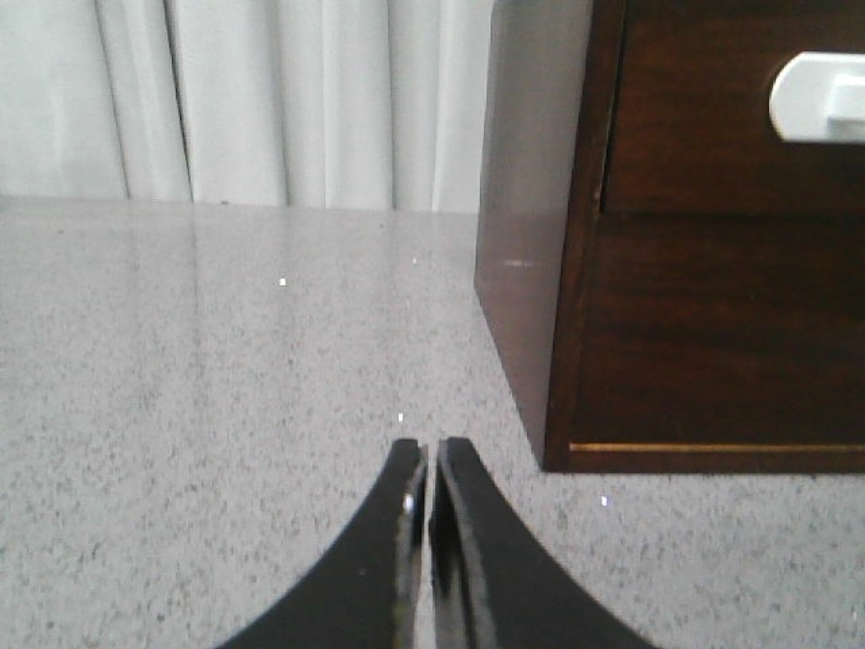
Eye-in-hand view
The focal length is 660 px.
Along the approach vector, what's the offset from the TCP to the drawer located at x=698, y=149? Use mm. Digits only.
153
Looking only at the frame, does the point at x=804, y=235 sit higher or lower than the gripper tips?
higher
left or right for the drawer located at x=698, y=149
right
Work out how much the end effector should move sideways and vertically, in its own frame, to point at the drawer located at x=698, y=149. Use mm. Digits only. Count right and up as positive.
101, 36
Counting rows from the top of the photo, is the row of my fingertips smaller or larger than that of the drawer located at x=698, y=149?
larger
